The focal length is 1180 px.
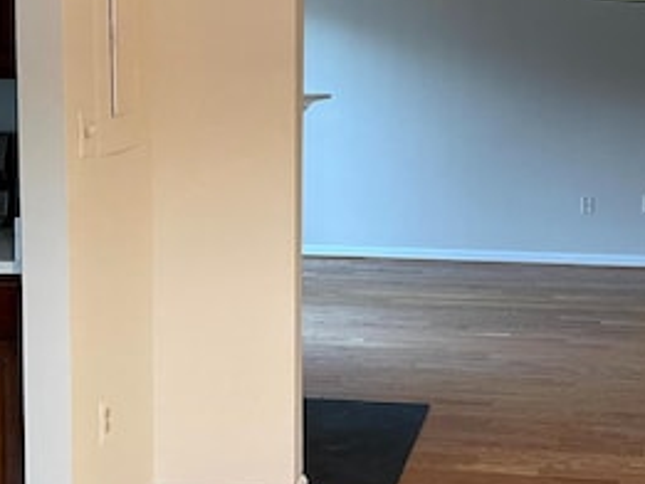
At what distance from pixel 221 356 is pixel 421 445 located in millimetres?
970

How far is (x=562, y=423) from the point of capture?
4.37 meters

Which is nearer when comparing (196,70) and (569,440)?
(196,70)

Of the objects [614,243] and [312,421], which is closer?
[312,421]

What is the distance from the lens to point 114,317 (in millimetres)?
3229

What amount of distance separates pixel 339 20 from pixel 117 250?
15.6ft

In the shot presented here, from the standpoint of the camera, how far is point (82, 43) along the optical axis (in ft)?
9.62

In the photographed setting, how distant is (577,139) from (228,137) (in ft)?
14.5

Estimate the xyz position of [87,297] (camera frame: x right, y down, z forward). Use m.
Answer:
(-0.58, 0.14, 3.02)

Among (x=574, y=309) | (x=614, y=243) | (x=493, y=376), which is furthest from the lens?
(x=614, y=243)

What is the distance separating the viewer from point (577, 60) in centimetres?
734

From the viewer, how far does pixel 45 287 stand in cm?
291

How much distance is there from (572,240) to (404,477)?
12.9ft

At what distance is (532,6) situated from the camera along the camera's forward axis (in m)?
7.36

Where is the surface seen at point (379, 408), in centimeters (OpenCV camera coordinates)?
(22, 63, 457)

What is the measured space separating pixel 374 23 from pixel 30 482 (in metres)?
5.14

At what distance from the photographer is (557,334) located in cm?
570

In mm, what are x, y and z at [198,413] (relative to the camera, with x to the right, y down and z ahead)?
(-358, 502, 3570)

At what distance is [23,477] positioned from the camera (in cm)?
305

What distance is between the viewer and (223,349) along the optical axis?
3.52 metres

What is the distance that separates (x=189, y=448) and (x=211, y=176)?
32.0 inches

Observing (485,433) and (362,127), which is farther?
(362,127)

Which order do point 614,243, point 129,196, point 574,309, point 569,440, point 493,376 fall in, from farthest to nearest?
point 614,243
point 574,309
point 493,376
point 569,440
point 129,196
